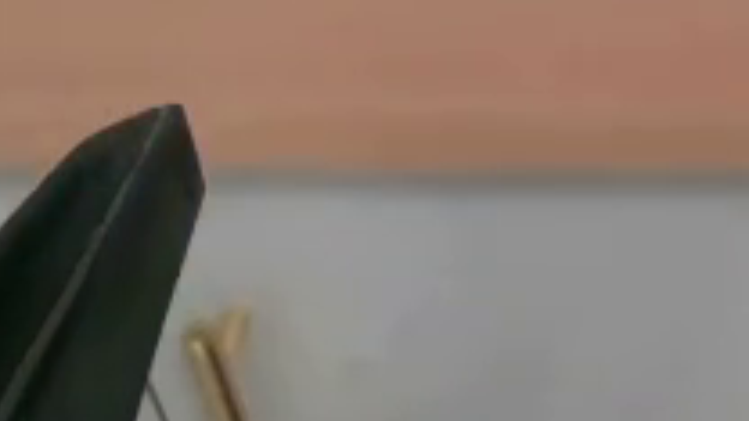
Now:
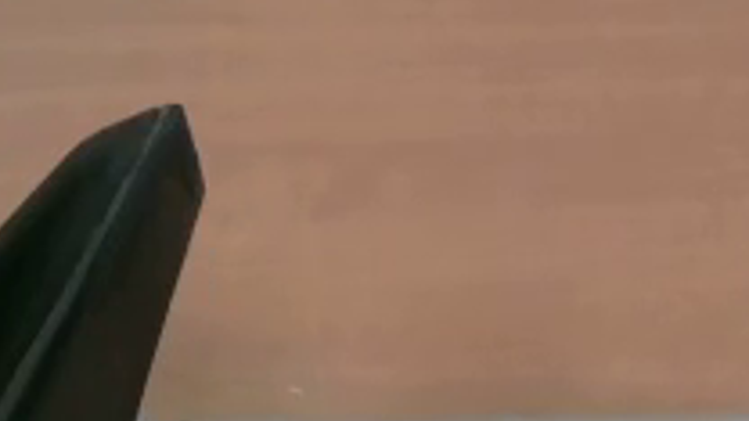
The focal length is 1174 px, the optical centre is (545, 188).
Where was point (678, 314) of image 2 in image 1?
[670, 53]
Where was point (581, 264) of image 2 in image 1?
[554, 1]
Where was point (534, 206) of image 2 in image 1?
out of view
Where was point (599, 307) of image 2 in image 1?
[574, 44]
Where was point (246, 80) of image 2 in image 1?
out of view
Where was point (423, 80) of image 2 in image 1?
out of view
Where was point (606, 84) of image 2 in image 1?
out of view
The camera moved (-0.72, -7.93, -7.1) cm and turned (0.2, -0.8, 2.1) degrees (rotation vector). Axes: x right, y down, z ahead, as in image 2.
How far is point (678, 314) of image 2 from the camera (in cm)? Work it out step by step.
Match in image 1: (670, 53)
Lens distortion: small
Corrected for the turn = (670, 53) rotated by (-0.2, 0.8, -2.1) degrees = (682, 52)
Parallax in y = 52 - 314 = -262 px
Pixels from centre = 52 - 188 = -136 px
Depth = (focal length × move down - pixels from centre × move ahead) / parallax = (1174 × (-7.93) - (-136) × (-7.1)) / (-262) = (-9309.82 - 965.6) / (-262) = -10275.42 / (-262) = 39.2 cm
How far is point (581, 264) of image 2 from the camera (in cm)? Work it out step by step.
Match in image 1: (554, 1)
Lens distortion: small
Corrected for the turn = (554, 1) rotated by (-0.2, 0.8, -2.1) degrees = (564, 5)
Parallax in y = 5 - 264 = -259 px
Pixels from centre = 5 - 188 = -183 px
Depth = (focal length × move down - pixels from centre × move ahead) / parallax = (1174 × (-7.93) - (-183) × (-7.1)) / (-259) = (-9309.82 - 1299.3) / (-259) = -10609.12 / (-259) = 41.0 cm
